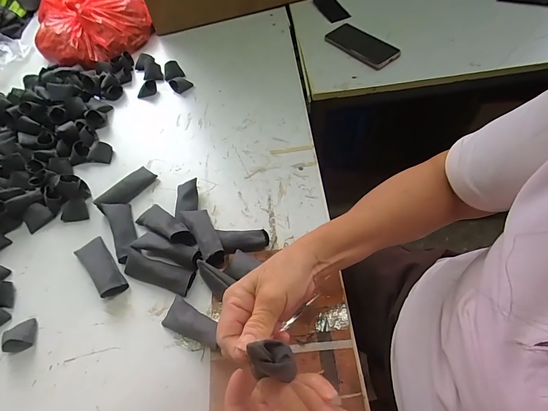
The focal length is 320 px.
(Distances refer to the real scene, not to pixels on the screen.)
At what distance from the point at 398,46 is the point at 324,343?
65.4cm

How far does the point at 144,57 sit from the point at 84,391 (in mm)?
666

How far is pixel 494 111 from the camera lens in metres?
0.778

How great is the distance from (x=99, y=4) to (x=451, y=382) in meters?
0.987

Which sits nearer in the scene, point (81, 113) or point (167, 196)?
point (167, 196)

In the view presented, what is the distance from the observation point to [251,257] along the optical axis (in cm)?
45.5

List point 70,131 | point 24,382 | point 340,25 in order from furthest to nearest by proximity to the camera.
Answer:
point 340,25, point 70,131, point 24,382

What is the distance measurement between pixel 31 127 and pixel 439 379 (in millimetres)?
765

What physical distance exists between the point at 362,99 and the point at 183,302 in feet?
1.759

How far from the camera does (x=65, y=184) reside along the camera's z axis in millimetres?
524

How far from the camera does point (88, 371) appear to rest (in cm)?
41.1

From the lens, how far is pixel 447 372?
12.46 inches

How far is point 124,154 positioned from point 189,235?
25.3cm

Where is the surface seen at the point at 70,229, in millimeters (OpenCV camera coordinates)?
(-337, 39, 525)

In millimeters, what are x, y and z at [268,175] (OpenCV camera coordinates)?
(-10, -52, 555)

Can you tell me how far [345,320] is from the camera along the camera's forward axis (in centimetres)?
40.7

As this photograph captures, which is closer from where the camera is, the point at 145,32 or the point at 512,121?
the point at 512,121

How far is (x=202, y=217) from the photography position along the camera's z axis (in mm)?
494

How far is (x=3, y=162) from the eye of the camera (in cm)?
57.4

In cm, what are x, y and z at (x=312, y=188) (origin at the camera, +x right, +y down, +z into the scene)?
(6.5, -2.8, 53.1)

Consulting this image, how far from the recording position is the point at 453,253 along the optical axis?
0.500 m

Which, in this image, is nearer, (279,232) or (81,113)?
(279,232)

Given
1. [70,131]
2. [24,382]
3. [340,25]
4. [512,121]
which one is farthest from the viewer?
[340,25]
